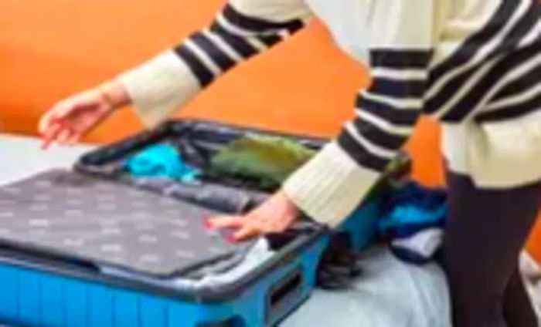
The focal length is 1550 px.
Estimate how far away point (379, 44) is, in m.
2.711
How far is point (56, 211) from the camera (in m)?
2.924
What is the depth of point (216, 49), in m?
3.065
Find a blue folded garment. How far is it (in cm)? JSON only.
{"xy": [414, 222], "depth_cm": 315.1}
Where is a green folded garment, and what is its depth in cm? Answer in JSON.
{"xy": [260, 160], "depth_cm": 320.5}
